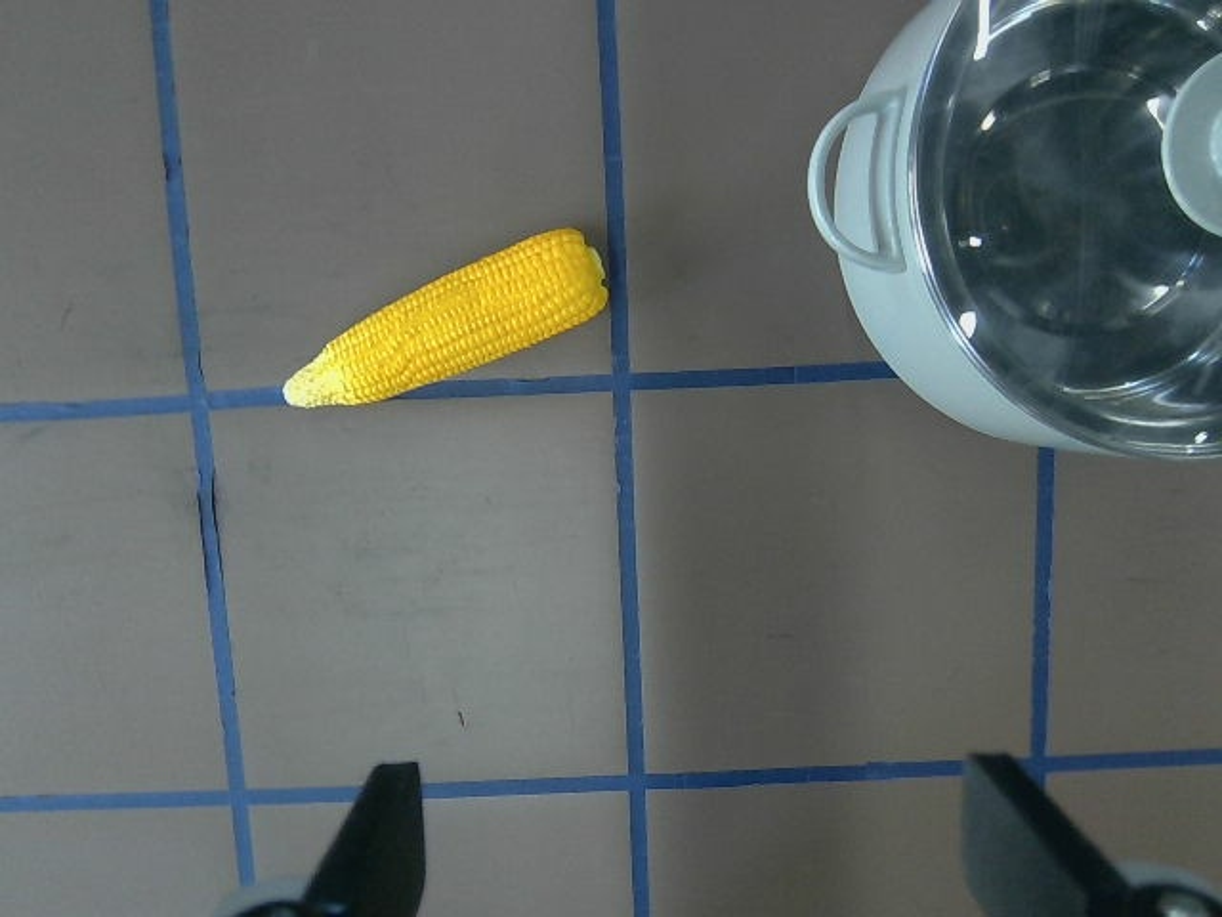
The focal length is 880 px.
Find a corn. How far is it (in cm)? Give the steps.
Position in the image: (524, 295)
Opposite edges: (285, 399), (600, 261)
Size in pixels = sqrt((600 - 285)^2 + (399 - 261)^2) = 344 px
True size: about 18.5 cm
Depth = focal length * true size / size in pixels = 880 * 18.5 / 344 = 47.3 cm
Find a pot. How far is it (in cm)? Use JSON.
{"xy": [1024, 224], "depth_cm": 43.5}
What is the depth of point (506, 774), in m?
0.530
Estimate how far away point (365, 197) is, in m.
0.486
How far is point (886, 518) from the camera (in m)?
0.508
